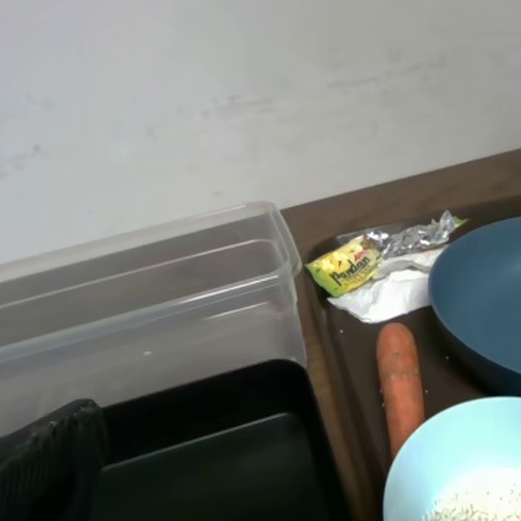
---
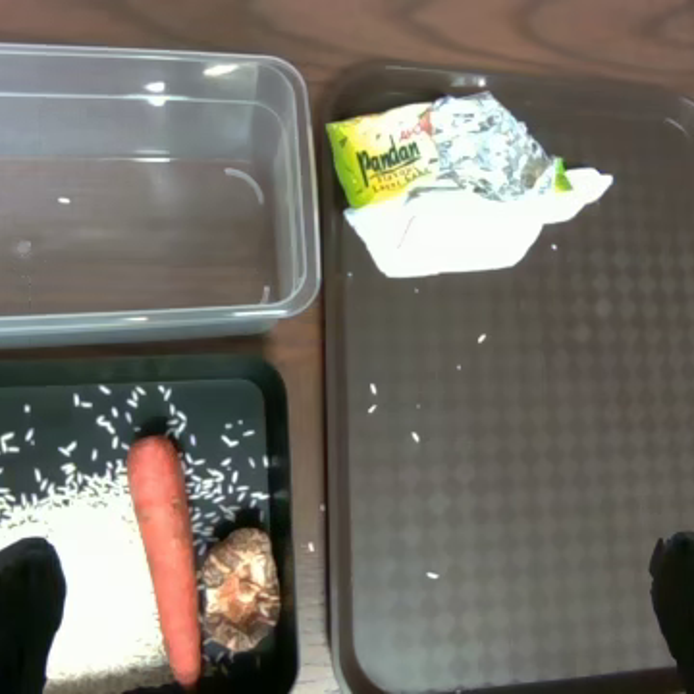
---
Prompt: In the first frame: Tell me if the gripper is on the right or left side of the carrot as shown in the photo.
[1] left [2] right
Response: [1]

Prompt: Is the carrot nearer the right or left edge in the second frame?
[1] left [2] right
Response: [1]

